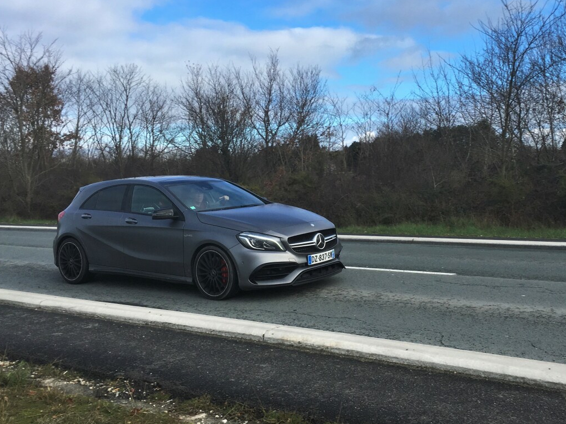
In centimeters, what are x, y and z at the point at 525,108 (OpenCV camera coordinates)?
(890, -379, 1903)

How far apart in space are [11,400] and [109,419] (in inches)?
35.0

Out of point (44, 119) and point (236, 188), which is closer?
point (236, 188)

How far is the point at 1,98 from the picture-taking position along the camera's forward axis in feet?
100

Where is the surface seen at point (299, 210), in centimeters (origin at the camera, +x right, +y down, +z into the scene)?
(25, -2, 765)

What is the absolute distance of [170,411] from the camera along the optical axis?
3.66 m

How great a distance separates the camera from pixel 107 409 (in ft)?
11.8

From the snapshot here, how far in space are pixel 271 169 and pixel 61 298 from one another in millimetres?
20521

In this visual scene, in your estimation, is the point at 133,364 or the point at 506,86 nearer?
the point at 133,364

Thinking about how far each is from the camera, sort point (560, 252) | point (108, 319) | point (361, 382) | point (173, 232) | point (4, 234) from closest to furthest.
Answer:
point (361, 382) → point (108, 319) → point (173, 232) → point (560, 252) → point (4, 234)

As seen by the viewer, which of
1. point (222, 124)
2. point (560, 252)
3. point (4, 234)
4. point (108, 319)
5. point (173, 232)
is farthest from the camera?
point (222, 124)

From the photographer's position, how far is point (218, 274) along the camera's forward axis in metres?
6.85

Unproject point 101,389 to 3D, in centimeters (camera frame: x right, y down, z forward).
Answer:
(-141, 139, 413)

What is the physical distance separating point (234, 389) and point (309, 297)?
3107 millimetres

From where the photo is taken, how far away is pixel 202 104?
29.0m

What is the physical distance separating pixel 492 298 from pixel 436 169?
1428 cm

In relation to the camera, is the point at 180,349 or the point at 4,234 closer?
the point at 180,349

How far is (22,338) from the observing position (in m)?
5.53

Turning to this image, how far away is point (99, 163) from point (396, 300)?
3154cm

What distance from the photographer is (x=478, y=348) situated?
469 cm

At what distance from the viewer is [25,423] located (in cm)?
339

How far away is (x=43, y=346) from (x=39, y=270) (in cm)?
560

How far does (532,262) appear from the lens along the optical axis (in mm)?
9512
